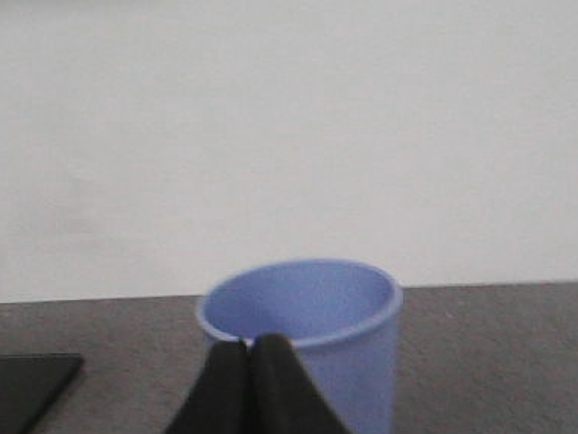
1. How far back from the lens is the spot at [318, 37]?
20.5 inches
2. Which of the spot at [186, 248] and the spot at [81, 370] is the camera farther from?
The spot at [186, 248]
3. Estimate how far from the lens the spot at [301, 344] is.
10.5 inches
